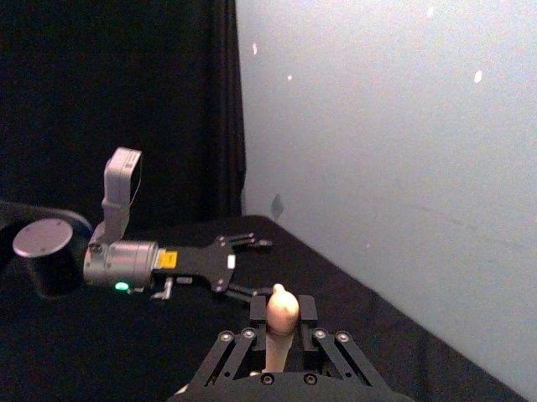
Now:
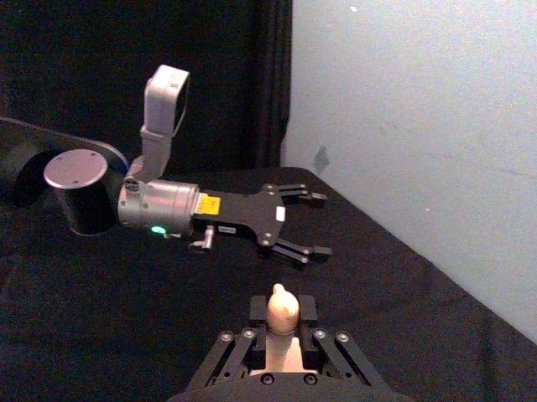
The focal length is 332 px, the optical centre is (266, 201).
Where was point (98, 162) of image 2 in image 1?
[64, 230]
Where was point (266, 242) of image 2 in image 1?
[219, 288]
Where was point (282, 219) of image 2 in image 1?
[232, 266]
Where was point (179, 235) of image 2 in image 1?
[141, 290]
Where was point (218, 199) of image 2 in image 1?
[175, 254]
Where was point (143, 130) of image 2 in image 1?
[103, 202]
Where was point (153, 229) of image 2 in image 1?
[116, 286]
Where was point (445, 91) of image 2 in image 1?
[366, 144]
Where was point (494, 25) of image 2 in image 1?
[392, 94]
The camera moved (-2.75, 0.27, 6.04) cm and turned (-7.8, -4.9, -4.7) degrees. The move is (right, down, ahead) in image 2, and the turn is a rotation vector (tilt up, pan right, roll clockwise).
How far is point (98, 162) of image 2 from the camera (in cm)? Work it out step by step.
Same point in image 1: (64, 230)
Lens distortion: small
With the camera's turn undone = (64, 230) rotated by (7.8, 4.9, 4.7) degrees = (101, 170)
Disparity in y = 170 - 162 = 8 px, too small to triangulate
Depth by eye: about 33.6 cm
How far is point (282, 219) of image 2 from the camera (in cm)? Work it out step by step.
Same point in image 1: (232, 266)
Lens distortion: small
With the camera's turn undone = (232, 266) rotated by (7.8, 4.9, 4.7) degrees = (258, 218)
Disparity in x = 258 - 282 = -24 px
Pixels from centre = 258 - 266 = -8 px
Depth = (focal length * move right - pixels from centre * move ahead) / disparity = (332 * (-2.75) - (-8) * 6.04) / (-24) = (-913 - (-48.32)) / (-24) = -864.68 / (-24) = 36.0 cm
